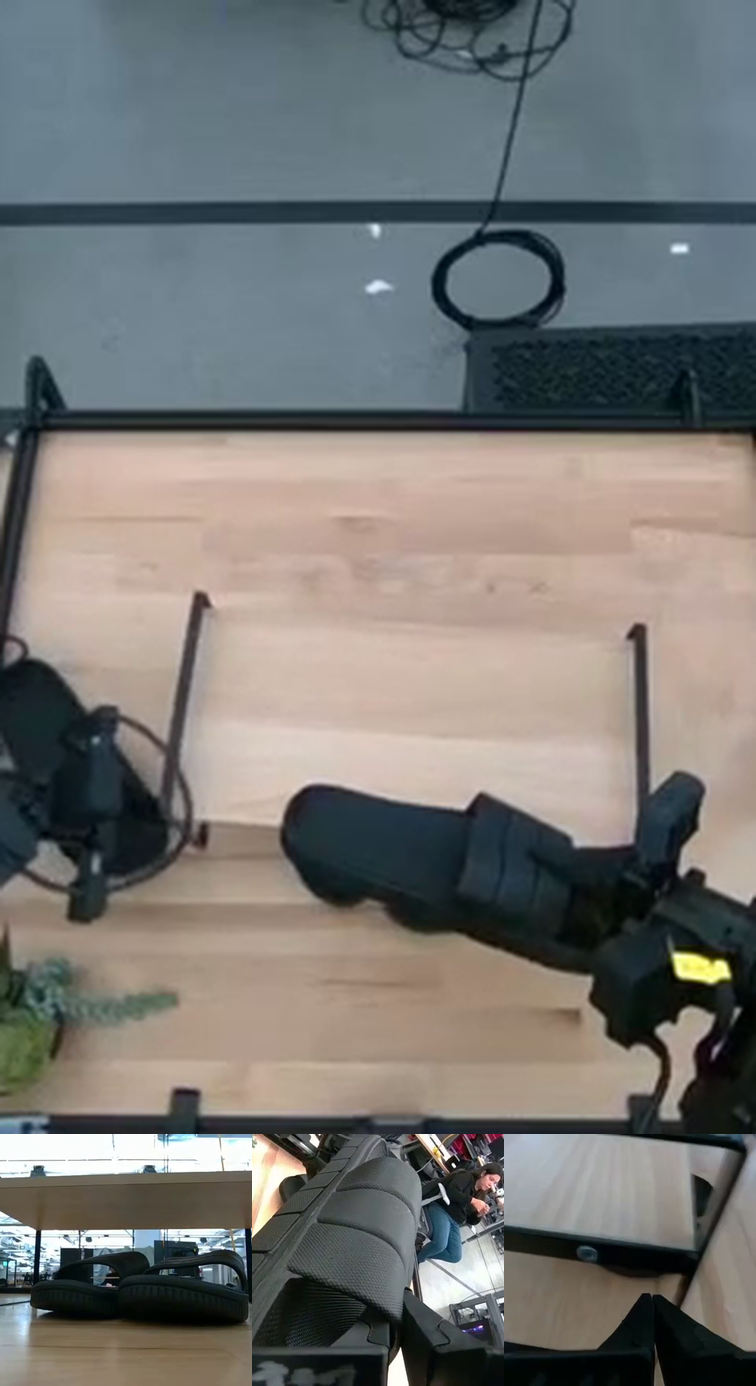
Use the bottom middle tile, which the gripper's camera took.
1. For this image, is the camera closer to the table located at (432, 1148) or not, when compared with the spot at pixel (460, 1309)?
yes
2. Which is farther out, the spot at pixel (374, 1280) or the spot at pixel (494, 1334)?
the spot at pixel (494, 1334)
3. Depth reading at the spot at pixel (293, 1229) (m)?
0.10 meters
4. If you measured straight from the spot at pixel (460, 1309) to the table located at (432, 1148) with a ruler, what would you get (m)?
2.24 meters
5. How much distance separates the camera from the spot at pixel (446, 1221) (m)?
2.35 meters
